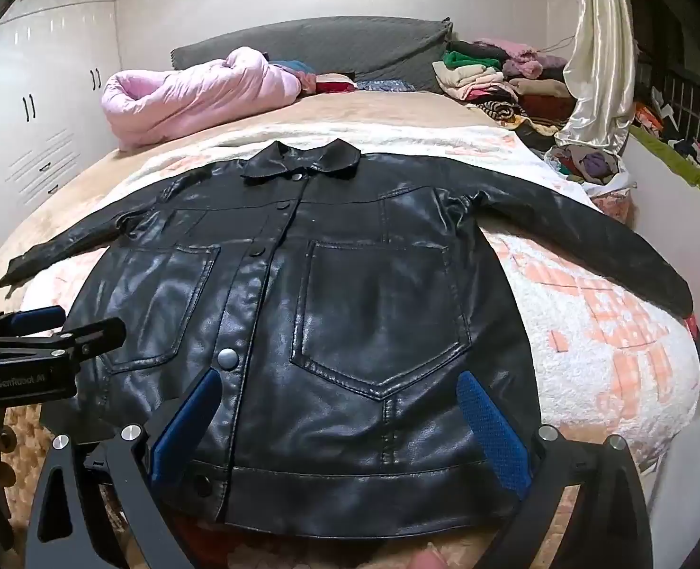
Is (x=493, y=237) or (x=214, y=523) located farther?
(x=493, y=237)

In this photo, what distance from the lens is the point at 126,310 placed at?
0.216 meters

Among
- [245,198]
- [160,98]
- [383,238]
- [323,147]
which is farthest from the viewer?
[160,98]

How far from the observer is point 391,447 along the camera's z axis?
0.148 metres

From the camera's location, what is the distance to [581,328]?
8.02 inches

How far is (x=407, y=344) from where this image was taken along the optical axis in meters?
0.193

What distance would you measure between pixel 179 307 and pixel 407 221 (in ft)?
0.792

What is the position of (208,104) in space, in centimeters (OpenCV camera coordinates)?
(-55.2, -71.8, 88.3)

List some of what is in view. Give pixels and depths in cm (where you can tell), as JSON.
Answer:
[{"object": "pink quilt", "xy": [190, 93], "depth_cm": 81.1}, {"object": "cream curtain", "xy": [597, 65]}]

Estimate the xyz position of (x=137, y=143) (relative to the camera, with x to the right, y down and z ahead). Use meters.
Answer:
(-0.943, -0.641, 0.915)

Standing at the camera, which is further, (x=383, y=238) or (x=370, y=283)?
(x=383, y=238)

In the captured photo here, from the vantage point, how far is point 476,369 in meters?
0.170

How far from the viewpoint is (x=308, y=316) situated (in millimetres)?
211

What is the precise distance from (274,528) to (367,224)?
28.7 centimetres

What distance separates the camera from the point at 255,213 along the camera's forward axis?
1.098ft

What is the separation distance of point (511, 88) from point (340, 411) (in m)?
1.883

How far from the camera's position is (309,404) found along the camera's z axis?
0.168 metres

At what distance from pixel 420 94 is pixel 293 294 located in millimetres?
1833
